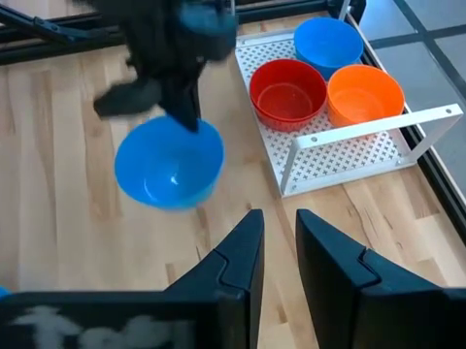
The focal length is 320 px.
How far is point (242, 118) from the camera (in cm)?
51.6
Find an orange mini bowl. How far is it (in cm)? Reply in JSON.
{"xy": [365, 91], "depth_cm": 52.9}
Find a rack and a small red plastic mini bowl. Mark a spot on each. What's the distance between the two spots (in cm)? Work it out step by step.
Rack: pixel (321, 155), depth ≈ 49.1 cm
Small red plastic mini bowl: pixel (287, 82), depth ≈ 53.1 cm
Gap in the image plane ≈ 13.3 cm
Depth gap = 53.1 - 49.1 = 4.0 cm
Straight-line distance = √(gap in the image plane² + depth gap²) = √(13.3² + 4.0²) = 13.9 cm
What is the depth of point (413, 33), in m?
1.87
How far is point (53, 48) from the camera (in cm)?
54.6
